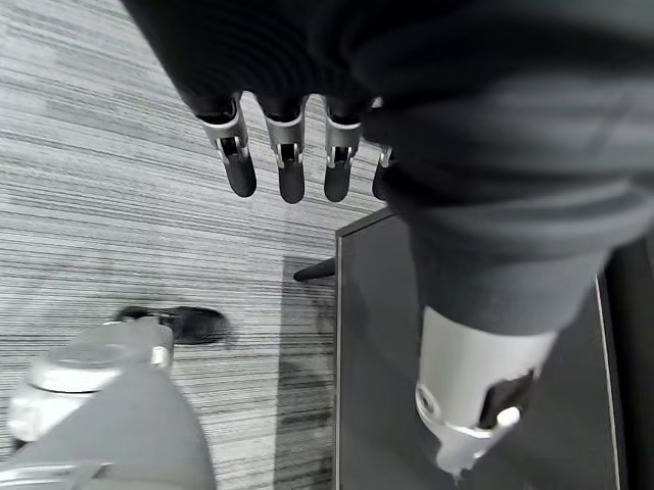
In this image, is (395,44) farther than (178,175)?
No

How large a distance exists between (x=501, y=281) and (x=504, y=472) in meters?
0.305

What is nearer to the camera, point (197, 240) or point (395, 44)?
point (395, 44)

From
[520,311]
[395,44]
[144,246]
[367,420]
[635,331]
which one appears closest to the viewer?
[395,44]

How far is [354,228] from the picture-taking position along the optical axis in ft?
1.764

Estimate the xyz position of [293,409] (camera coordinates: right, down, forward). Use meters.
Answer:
(-0.084, 0.308, 0.666)

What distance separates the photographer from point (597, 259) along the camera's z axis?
64 millimetres

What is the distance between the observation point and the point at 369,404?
45.2 centimetres

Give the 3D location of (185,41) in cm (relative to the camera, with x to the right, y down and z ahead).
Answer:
(-3.2, -4.8, 6.9)

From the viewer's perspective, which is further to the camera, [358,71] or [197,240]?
[197,240]

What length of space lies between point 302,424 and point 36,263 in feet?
1.820

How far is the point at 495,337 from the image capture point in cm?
7.9

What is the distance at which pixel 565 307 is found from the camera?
0.234 feet

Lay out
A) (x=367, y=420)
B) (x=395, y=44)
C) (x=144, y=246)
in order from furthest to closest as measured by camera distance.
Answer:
(x=144, y=246)
(x=367, y=420)
(x=395, y=44)

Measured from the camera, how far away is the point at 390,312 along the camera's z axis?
0.431 m

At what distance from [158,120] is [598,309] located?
720 millimetres

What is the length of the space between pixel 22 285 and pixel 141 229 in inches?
7.34

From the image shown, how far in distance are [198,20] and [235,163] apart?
9.3 cm

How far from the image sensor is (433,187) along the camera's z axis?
0.200ft

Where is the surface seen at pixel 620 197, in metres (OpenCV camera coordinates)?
(0.048, -0.011, 0.053)

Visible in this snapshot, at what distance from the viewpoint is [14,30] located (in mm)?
524

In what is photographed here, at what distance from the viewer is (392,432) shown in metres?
0.406

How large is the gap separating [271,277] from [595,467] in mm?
567
